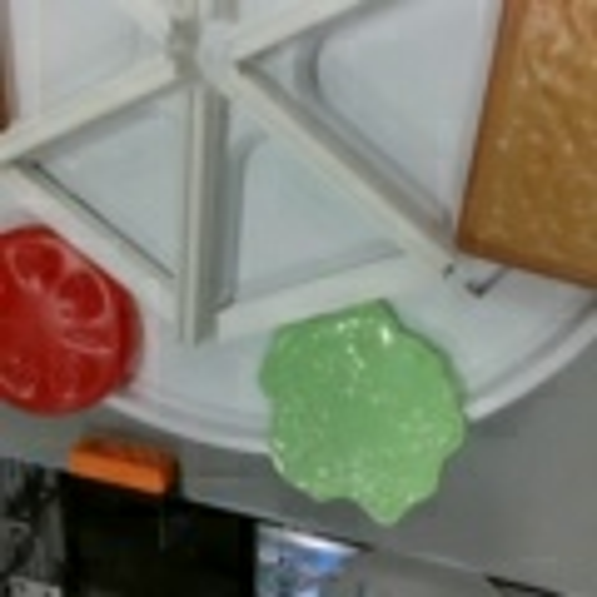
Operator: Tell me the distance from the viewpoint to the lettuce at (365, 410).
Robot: 24.6 cm
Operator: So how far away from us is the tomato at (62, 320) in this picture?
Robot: 26.9 cm
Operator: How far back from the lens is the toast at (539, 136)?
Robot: 19.1 cm
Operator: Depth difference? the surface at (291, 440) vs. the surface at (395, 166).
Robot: 4.0 cm
